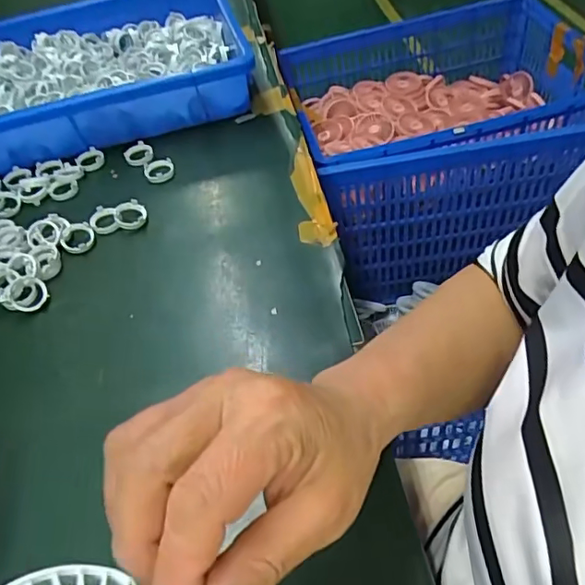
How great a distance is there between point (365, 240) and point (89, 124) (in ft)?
2.401

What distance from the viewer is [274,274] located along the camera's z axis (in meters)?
0.420

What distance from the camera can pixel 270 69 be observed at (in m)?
0.627

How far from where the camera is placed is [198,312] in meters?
0.410

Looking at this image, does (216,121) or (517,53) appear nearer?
(216,121)

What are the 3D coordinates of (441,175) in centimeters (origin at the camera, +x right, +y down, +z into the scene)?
(29.7, -23.3, 109.5)

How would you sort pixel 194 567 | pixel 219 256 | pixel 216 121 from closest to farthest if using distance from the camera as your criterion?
pixel 194 567 → pixel 219 256 → pixel 216 121

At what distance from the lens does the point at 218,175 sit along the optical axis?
52.4cm

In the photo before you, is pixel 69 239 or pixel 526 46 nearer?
pixel 69 239

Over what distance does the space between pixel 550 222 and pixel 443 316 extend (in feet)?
0.258

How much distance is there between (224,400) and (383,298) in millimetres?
1099

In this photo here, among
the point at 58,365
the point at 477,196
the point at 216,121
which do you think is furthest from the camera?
the point at 477,196

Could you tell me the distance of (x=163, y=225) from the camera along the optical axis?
474 mm

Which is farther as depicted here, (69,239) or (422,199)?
(422,199)

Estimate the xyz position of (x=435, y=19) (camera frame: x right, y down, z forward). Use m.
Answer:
(0.357, -0.678, 1.364)

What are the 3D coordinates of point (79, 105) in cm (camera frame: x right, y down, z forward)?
(-19.1, -16.8, 49.2)

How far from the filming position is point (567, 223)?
0.903 feet

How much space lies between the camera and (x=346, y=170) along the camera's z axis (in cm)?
100.1

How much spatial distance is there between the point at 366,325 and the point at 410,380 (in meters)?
0.907

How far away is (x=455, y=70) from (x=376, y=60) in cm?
28.3

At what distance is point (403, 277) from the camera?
1.244 m

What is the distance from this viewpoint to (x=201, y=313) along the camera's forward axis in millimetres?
410

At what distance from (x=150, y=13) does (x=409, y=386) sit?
0.555 metres
